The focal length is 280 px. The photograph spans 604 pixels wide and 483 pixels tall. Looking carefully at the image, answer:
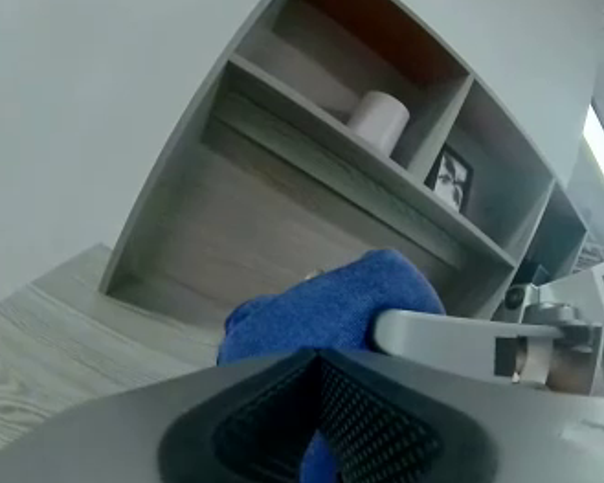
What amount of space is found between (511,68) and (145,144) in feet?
2.880

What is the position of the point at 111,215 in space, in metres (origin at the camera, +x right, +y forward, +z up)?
(-0.326, 0.421, 0.039)

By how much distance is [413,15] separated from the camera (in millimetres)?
310

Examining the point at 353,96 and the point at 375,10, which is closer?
the point at 375,10

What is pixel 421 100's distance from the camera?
18.29 inches

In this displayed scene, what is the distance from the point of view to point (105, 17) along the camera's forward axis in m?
0.352

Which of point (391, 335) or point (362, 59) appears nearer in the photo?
point (391, 335)

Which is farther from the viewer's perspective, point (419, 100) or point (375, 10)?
point (419, 100)

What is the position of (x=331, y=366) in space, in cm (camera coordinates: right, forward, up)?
(1.1, 10.1, -4.8)

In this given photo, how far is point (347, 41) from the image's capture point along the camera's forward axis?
1.387 feet

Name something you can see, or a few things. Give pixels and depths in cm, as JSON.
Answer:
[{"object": "cloth", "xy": [324, 300], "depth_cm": 15.2}]

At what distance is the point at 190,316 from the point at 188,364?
0.104 metres

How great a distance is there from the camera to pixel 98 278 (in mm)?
335

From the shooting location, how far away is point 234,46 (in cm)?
27.7

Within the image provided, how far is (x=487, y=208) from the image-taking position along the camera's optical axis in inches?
22.82

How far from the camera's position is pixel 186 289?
466mm

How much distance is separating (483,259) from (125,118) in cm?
76.1

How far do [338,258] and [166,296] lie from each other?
1.026 feet
